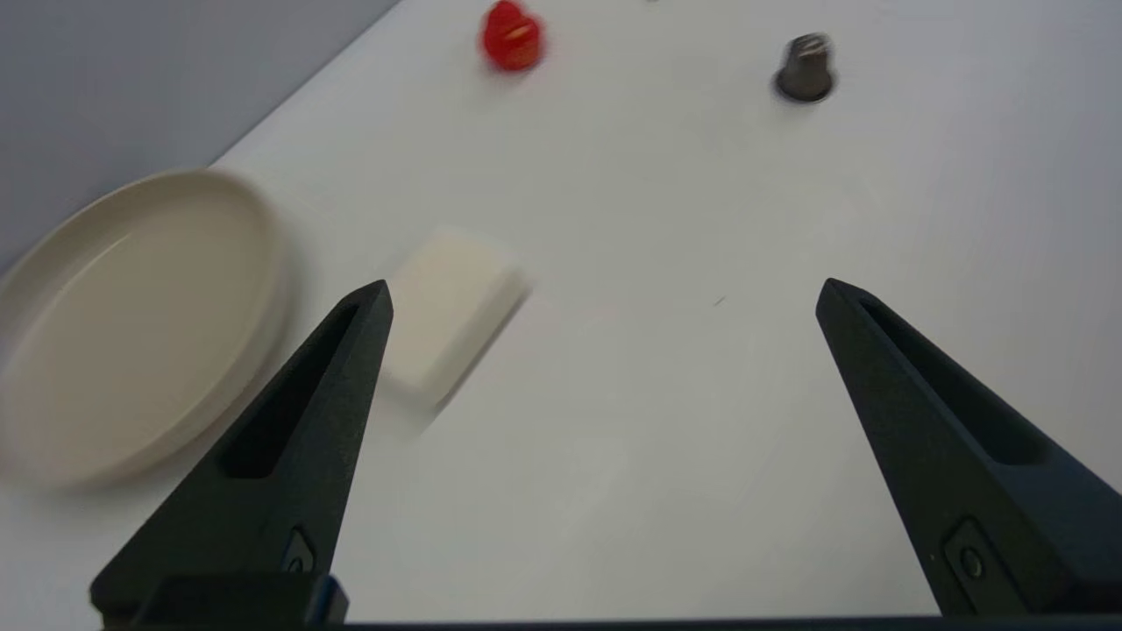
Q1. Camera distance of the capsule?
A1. 31.9 cm

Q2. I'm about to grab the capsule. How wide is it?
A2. 3.0 cm

